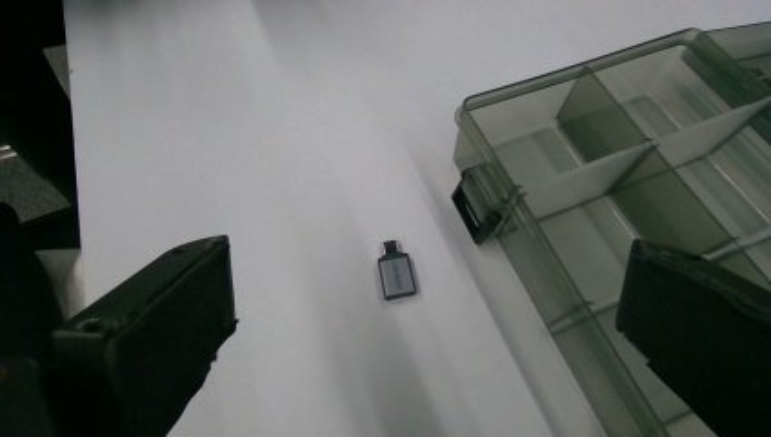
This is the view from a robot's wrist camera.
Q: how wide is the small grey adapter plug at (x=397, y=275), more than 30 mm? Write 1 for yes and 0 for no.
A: 0
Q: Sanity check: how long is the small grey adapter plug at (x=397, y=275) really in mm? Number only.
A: 26
